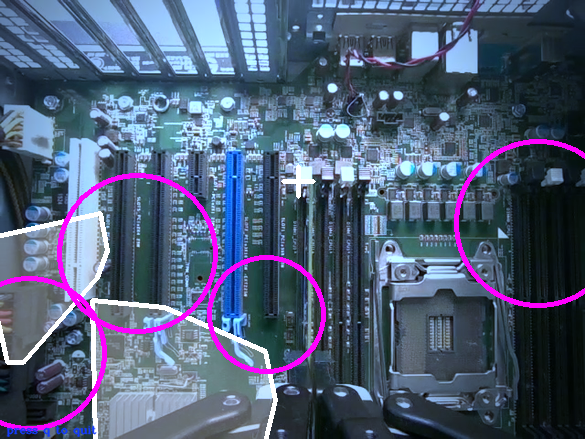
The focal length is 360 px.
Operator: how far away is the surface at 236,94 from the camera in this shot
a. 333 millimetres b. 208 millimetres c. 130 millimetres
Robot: b. 208 millimetres
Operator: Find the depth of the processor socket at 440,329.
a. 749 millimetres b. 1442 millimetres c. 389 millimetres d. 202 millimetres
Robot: d. 202 millimetres
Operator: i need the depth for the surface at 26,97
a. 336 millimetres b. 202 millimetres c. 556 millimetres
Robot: b. 202 millimetres
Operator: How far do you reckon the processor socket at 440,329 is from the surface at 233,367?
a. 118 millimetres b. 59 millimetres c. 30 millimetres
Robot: a. 118 millimetres
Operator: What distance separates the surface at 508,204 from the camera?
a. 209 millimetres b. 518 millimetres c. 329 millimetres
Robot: a. 209 millimetres
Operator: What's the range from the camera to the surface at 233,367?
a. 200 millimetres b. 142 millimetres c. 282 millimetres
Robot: a. 200 millimetres
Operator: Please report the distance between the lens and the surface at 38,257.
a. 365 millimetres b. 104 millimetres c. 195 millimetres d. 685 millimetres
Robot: c. 195 millimetres
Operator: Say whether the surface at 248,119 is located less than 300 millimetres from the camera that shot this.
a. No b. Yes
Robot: b. Yes
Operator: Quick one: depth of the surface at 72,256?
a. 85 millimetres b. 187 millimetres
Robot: b. 187 millimetres
